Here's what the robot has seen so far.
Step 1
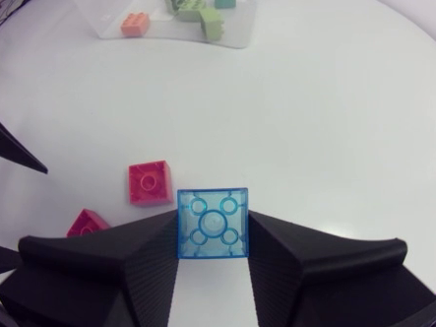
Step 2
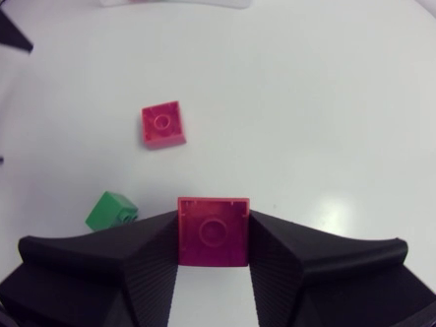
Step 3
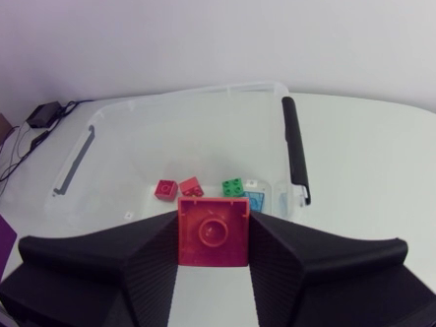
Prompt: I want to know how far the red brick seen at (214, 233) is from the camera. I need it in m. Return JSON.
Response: {"result_m": 0.095}

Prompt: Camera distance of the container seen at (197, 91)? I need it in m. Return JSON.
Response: {"result_m": 0.265}

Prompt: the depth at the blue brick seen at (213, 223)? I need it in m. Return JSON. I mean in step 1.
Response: {"result_m": 0.097}

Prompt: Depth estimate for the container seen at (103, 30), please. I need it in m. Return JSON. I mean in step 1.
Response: {"result_m": 0.265}

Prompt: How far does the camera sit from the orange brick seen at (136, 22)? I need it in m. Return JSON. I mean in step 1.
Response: {"result_m": 0.240}

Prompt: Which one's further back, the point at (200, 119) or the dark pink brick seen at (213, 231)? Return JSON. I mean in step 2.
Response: {"result": "point at (200, 119)"}

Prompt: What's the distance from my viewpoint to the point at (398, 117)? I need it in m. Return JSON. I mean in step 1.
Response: {"result_m": 0.211}

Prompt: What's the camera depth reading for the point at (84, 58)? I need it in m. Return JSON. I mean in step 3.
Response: {"result_m": 0.585}

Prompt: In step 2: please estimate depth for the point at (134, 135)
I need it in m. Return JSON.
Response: {"result_m": 0.192}

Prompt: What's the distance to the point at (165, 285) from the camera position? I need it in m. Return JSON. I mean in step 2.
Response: {"result_m": 0.070}

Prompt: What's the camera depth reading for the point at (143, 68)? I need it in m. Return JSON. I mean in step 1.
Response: {"result_m": 0.241}

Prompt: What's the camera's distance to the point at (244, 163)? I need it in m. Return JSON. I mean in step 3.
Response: {"result_m": 0.343}

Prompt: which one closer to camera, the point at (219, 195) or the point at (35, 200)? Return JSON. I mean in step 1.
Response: {"result": "point at (219, 195)"}

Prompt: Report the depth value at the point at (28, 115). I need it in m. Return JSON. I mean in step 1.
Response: {"result_m": 0.228}

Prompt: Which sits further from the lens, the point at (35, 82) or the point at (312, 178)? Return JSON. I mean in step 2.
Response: {"result": "point at (35, 82)"}

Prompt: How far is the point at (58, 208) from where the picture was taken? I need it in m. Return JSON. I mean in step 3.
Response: {"result_m": 0.221}

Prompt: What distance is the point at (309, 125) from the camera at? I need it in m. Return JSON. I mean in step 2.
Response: {"result_m": 0.191}

